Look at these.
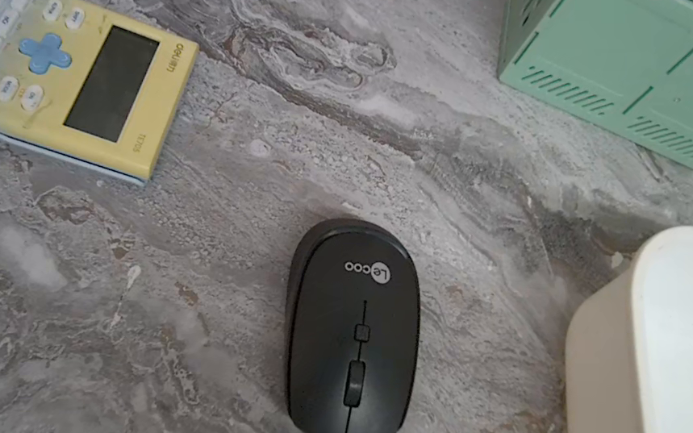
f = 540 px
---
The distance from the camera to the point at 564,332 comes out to 282 mm.
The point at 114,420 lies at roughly 205 mm from the camera.
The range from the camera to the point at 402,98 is 322 mm.
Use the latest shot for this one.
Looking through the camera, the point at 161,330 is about 225 mm away.
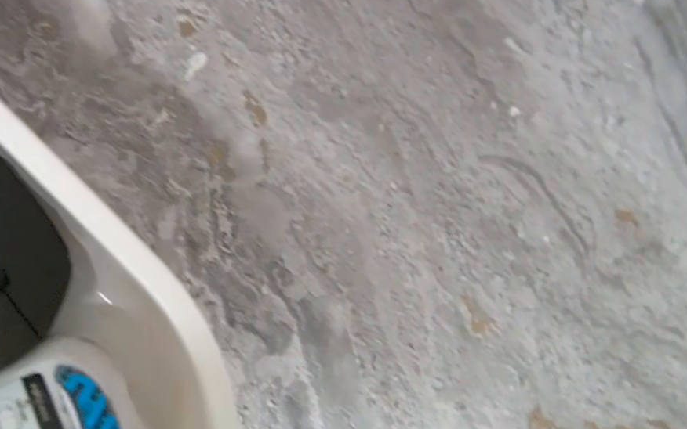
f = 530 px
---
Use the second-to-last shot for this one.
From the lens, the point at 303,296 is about 223 mm away.
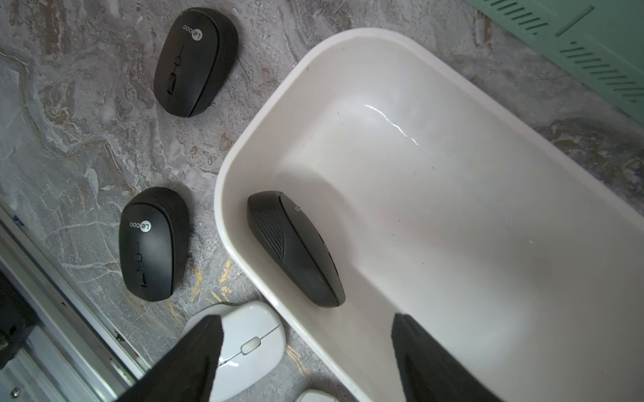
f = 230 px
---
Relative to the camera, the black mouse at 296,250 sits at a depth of 144 mm.
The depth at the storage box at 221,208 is 148 mm.
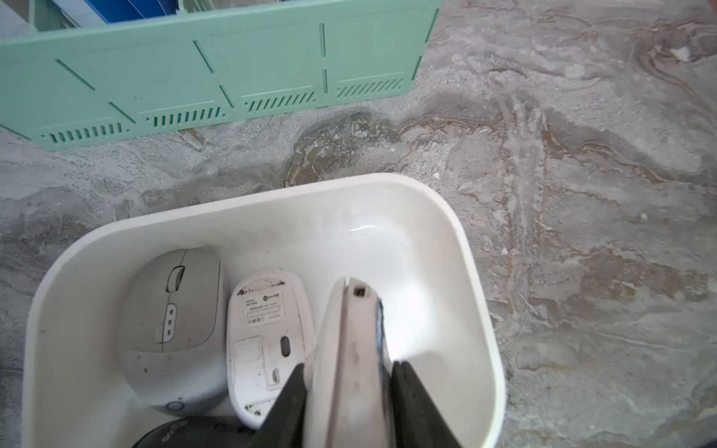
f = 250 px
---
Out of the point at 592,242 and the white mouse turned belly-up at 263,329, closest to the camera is the white mouse turned belly-up at 263,329.
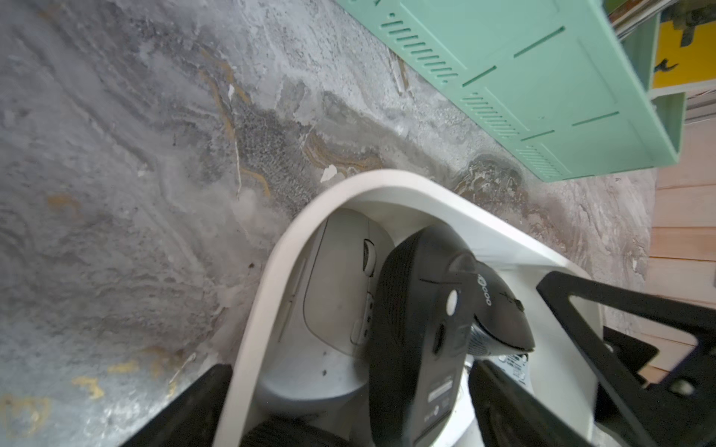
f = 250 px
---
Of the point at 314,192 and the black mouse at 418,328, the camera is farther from the point at 314,192.
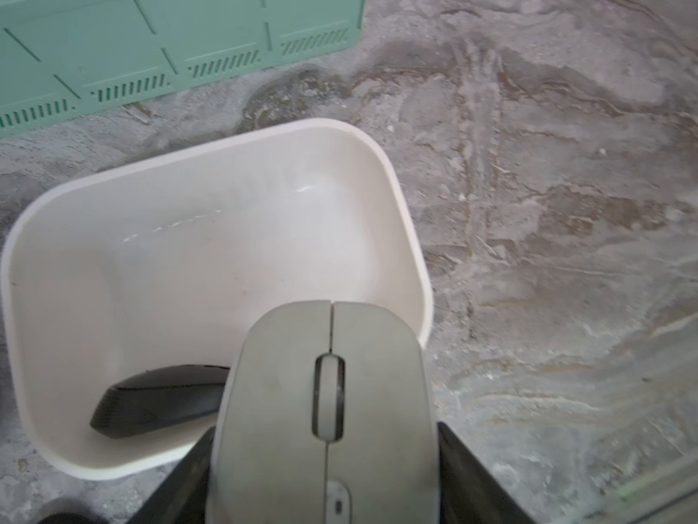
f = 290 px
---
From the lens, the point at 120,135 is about 236 mm away.
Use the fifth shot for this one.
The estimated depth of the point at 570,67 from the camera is 137 mm.
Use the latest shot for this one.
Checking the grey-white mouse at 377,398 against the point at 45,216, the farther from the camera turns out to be the point at 45,216.
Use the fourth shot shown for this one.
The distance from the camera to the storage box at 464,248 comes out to 147 mm.
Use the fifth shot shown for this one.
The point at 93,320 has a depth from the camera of 102 mm.
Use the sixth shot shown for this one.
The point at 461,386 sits 246 mm from the camera.
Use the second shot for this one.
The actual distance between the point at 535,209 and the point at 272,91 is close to 95 mm.
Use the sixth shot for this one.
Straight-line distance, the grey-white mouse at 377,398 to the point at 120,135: 290 mm.
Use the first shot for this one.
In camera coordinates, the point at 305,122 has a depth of 294 mm.
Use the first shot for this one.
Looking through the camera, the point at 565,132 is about 350 mm away.
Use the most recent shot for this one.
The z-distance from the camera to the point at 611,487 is 252 mm.
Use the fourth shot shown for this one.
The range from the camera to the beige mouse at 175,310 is 161 mm.
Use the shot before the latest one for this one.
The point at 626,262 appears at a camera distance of 387 mm.
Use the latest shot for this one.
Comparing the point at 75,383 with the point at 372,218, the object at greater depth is the point at 372,218.
